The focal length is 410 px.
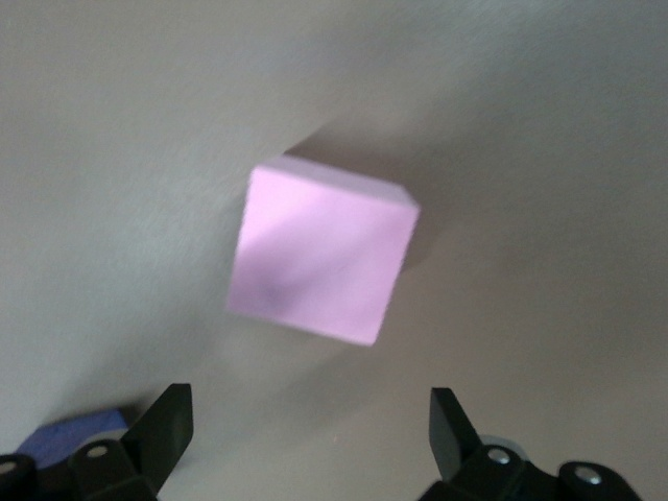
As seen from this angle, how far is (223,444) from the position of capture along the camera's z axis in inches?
10.25

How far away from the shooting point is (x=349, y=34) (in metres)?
0.185

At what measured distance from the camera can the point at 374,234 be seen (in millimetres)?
153

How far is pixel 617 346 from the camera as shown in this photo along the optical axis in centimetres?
23.2

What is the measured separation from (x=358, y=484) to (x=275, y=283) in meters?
0.182

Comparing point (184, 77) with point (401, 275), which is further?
point (401, 275)

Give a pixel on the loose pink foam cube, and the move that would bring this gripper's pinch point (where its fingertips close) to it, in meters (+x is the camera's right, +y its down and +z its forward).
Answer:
(323,251), offset (0.005, -0.064, -0.009)

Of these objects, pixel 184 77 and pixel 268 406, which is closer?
pixel 184 77

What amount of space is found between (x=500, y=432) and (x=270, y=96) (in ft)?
0.782

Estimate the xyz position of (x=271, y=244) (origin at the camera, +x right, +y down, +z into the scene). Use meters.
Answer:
(-0.025, -0.004, 0.155)

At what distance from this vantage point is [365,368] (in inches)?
9.46

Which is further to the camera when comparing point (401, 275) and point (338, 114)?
point (401, 275)

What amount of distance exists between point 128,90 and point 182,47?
0.034 meters

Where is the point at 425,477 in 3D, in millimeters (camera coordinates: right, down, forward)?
(58, 147, 265)

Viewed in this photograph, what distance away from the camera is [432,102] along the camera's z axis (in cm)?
19.4

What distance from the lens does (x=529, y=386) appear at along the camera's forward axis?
9.51 inches

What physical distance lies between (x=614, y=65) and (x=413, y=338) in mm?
168

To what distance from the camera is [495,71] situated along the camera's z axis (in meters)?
0.189
